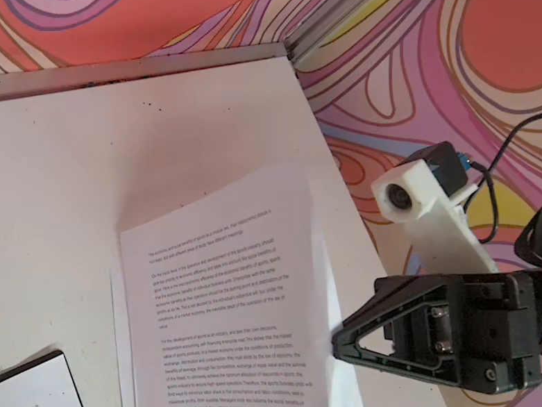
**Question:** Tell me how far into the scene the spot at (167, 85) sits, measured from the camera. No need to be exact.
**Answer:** Maybe 0.58 meters.

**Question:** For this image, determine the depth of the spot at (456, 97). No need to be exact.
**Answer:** The depth is 0.73 meters.

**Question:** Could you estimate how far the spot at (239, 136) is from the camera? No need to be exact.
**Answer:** About 0.63 meters.

